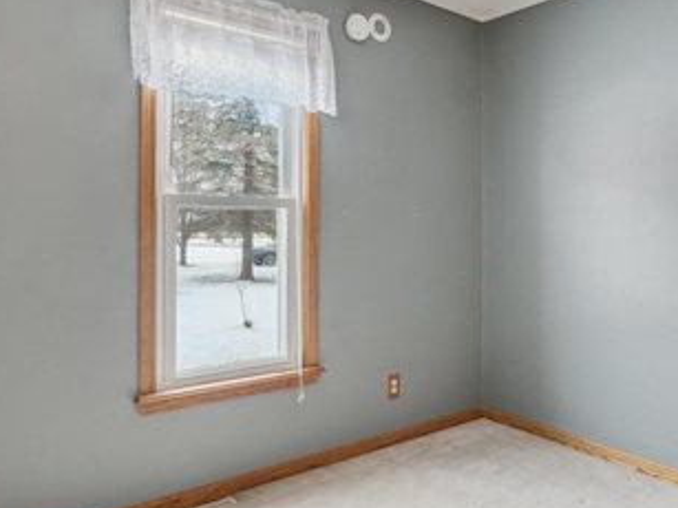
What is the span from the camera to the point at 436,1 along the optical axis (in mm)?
3270

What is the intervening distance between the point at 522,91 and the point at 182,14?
5.77 feet

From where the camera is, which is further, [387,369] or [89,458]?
[387,369]

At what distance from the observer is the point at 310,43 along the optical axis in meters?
2.82

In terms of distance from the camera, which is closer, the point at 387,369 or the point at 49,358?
the point at 49,358

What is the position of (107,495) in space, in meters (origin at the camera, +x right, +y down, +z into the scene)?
(-0.82, 0.88, 2.43)

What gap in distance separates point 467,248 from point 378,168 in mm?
749

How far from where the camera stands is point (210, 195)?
2.67 m

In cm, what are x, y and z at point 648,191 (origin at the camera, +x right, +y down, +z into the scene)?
(141, -29, 270)

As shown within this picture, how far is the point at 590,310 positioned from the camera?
2.95m

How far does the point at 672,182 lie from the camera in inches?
102

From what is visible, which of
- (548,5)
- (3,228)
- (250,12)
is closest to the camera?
(3,228)

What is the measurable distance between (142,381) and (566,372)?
1.98 metres

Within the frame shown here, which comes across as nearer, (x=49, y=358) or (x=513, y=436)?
(x=49, y=358)

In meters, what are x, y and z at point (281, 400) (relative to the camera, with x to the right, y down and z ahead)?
(-0.23, 0.65, 2.83)

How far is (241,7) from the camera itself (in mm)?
2633

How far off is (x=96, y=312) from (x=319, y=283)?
0.94 metres

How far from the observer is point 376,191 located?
310 centimetres

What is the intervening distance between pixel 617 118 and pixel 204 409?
225cm

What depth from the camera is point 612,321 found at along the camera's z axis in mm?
2844

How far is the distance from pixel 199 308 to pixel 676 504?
6.87ft

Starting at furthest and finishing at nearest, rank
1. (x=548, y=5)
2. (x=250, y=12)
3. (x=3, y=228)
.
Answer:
(x=548, y=5) > (x=250, y=12) > (x=3, y=228)

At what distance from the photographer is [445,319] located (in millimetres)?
3388
